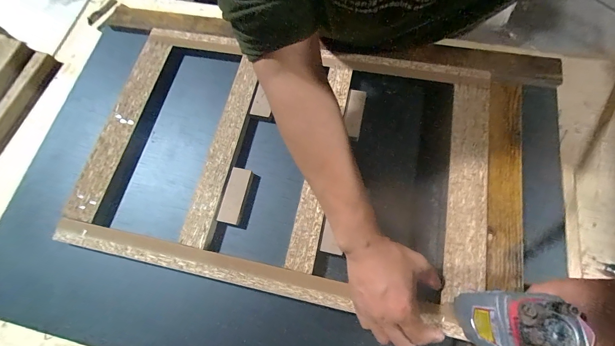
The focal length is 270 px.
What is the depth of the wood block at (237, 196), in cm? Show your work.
Opposite edges: (243, 168), (227, 224)
True size ≈ 8.3 cm
Size in the image = √((243 − 227)² + (224 − 168)²) = 58 px
Distance = focal length × true size / size in the image = 270 × 8.3 / 58 = 38.6 cm
